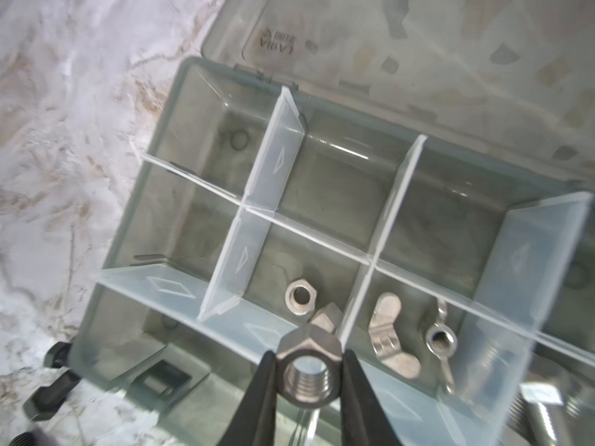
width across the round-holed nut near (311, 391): 2.2 cm
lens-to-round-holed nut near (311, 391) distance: 8.8 cm
